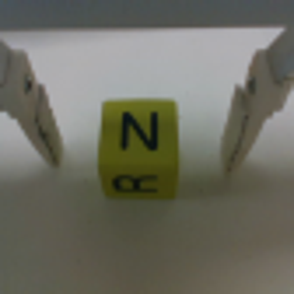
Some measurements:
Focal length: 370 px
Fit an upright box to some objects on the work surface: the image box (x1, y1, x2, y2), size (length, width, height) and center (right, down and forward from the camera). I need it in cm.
yellow letter cube: [98, 98, 178, 200]; [3.6, 3.4, 3.4]; [-0.3, 0.2, 17.2] cm

